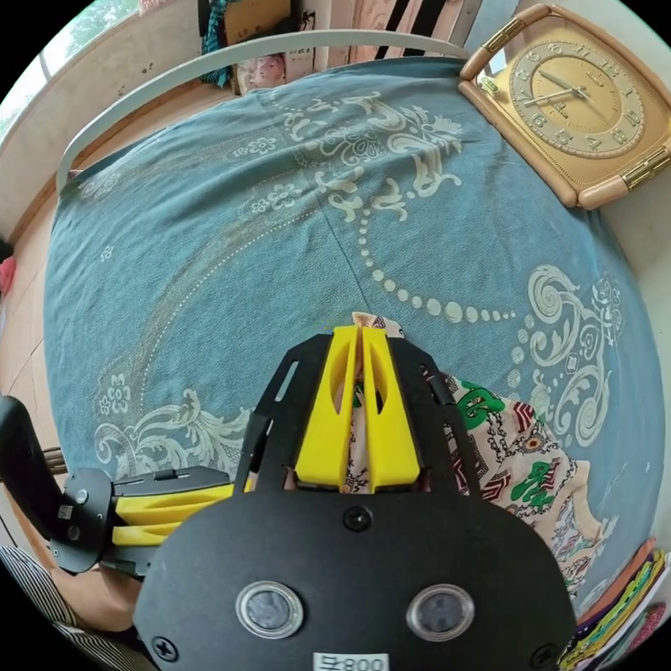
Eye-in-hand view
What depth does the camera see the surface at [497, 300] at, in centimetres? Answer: Approximately 18.4 cm.
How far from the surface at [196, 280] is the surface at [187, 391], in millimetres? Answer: It's about 91 mm.
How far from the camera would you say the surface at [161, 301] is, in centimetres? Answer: 17.8 cm, roughly.
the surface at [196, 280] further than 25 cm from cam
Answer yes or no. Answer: no
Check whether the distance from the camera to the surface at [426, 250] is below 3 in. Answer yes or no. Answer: no
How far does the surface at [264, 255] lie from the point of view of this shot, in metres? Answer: The camera is 0.187 m from the surface at [264, 255].
